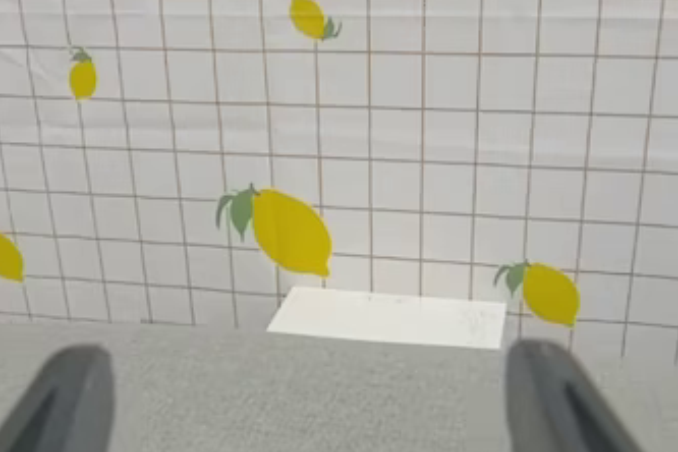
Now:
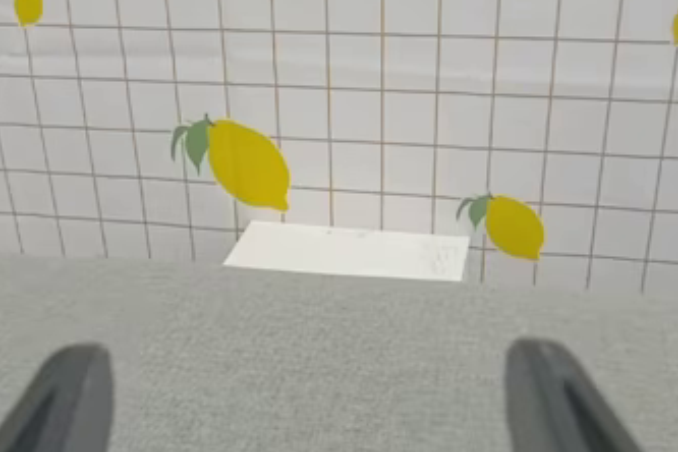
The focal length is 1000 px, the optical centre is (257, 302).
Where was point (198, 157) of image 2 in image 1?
[242, 225]
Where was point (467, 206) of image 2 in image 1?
[504, 273]
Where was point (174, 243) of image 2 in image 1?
[217, 308]
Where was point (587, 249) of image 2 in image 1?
[622, 316]
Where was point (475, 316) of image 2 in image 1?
hidden
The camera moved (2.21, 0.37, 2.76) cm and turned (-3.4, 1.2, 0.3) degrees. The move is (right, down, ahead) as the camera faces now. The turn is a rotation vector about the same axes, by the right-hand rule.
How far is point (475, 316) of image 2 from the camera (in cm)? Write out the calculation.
Same point in image 1: hidden, so can't triangulate
Estimated depth ~ 40.6 cm
